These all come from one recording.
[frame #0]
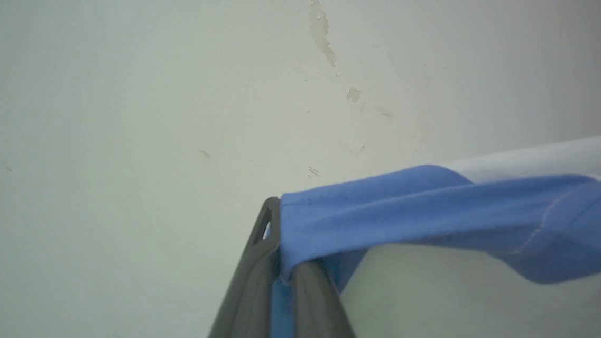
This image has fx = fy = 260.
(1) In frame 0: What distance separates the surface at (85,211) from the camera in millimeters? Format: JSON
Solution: {"result_mm": 261}
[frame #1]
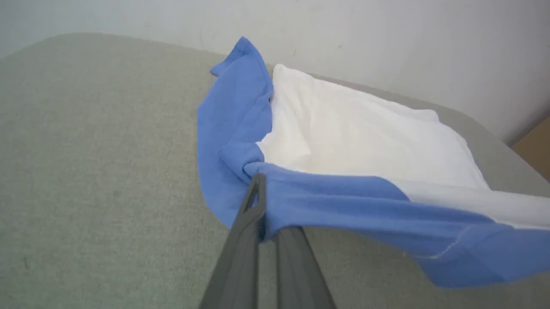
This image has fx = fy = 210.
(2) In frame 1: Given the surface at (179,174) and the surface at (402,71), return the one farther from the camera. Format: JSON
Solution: {"result": "surface at (402,71)"}
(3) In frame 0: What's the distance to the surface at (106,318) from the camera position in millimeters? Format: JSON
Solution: {"result_mm": 274}
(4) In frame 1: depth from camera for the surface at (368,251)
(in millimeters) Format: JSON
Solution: {"result_mm": 210}
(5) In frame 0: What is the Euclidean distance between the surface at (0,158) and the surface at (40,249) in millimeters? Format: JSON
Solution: {"result_mm": 105}
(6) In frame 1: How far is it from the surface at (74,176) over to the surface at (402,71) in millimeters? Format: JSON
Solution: {"result_mm": 801}
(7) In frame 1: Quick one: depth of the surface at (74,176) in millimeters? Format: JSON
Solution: {"result_mm": 186}
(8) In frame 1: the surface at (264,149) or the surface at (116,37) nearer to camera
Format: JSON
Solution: {"result": "surface at (264,149)"}
